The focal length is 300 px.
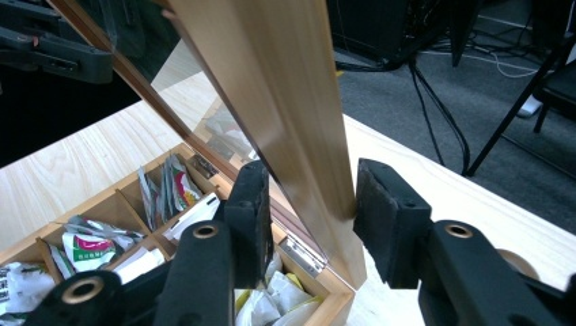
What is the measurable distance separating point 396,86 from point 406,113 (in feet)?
0.744

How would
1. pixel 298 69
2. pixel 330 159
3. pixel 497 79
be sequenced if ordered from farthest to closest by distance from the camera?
pixel 497 79
pixel 330 159
pixel 298 69

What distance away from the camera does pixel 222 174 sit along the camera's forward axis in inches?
11.23

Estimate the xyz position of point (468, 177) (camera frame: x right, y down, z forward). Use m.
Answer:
(0.697, 0.057, 1.133)

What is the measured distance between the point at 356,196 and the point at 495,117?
1550mm

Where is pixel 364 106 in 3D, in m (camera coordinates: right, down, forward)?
(0.380, -0.275, 1.449)

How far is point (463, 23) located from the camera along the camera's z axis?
1.377 m

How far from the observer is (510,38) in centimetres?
177.2

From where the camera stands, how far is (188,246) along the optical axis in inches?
2.51

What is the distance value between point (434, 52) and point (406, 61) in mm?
229

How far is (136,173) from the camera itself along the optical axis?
29.3 cm

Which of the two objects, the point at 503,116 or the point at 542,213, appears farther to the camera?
the point at 503,116

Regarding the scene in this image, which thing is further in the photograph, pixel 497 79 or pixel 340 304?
pixel 497 79

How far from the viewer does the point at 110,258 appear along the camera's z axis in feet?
0.740

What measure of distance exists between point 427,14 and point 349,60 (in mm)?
504

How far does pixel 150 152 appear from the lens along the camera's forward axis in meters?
0.420

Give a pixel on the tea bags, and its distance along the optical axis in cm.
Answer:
[87,247], 25.0 cm

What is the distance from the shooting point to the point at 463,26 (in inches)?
53.72
